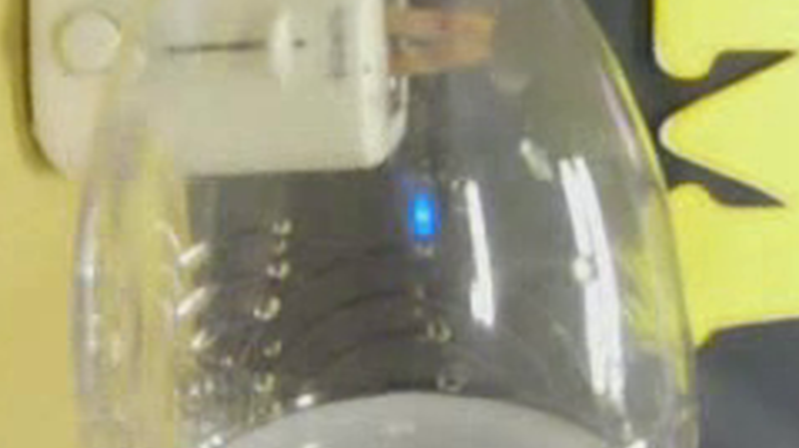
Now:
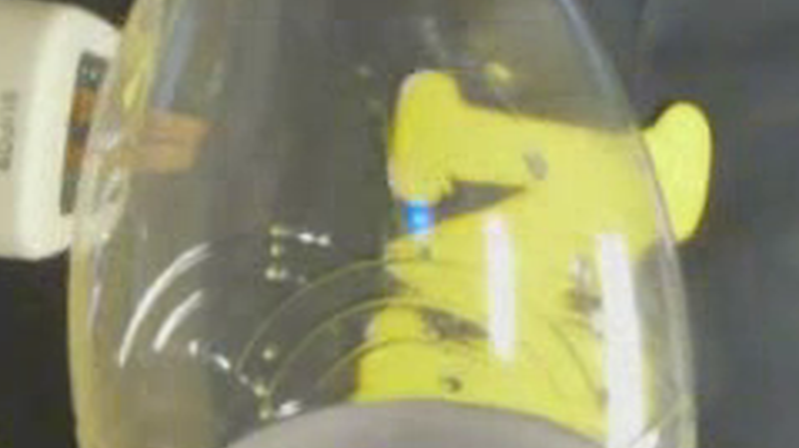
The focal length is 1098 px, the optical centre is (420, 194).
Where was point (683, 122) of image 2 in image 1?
out of view
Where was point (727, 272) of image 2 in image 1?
out of view
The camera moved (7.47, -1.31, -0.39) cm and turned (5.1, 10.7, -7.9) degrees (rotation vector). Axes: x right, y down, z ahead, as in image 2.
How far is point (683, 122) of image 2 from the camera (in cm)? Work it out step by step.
Match in image 1: out of view, so can't triangulate
Estimated depth ~ 97.6 cm
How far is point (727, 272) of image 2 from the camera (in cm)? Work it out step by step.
Match in image 1: out of view, so can't triangulate
Estimated depth ~ 100.3 cm
